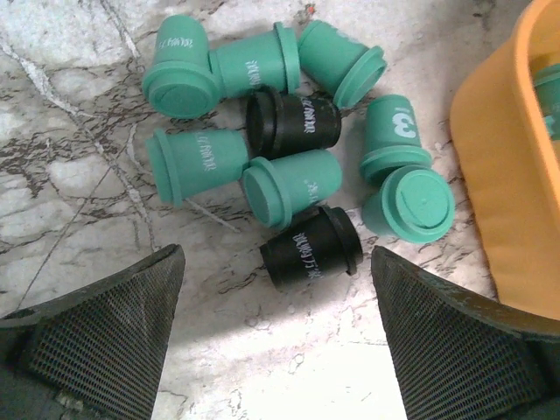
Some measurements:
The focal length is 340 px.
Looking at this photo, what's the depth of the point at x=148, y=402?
4.4 in
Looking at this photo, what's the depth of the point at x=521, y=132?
5.9 in
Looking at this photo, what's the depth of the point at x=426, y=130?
8.1 in
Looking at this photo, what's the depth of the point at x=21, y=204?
6.4 in
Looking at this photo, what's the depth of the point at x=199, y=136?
6.1 in
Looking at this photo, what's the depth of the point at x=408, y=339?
4.2 in
